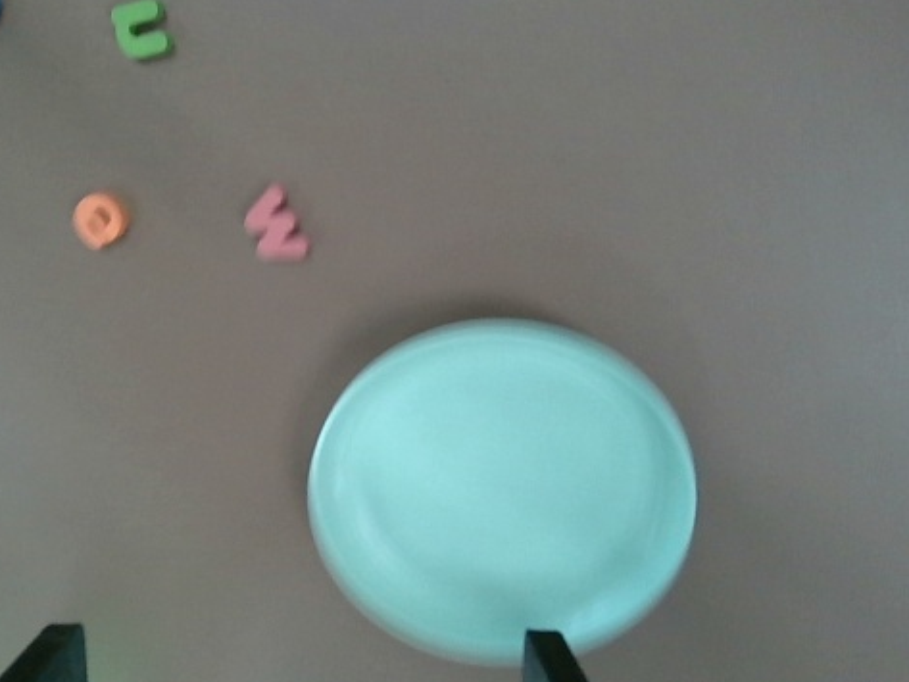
From the fingertips, how far forward (along the gripper axis) is the blue plate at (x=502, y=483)? -> 9.4 inches.
Should the TCP slide left or right to align with the blue plate? -> Right.
